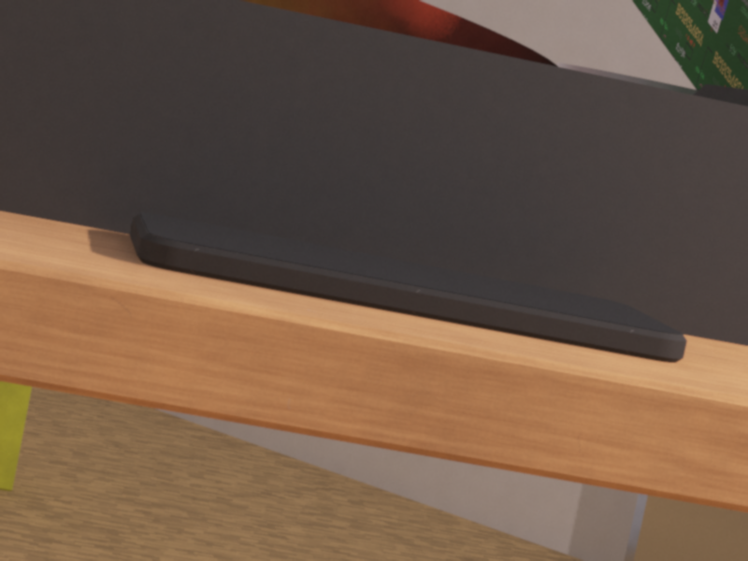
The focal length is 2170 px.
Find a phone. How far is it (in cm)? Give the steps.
Pixel: (401, 287)
Edge pixels: (130, 236), (686, 341)
Apparent span = √((686 − 130)² + (341 − 236)²) = 566 px
Real span ≈ 15.7 cm
Distance = focal length × real span / apparent span = 2170 × 15.7 / 566 = 60.2 cm
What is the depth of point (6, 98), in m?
0.638
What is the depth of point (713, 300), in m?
0.694
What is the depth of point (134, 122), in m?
0.647
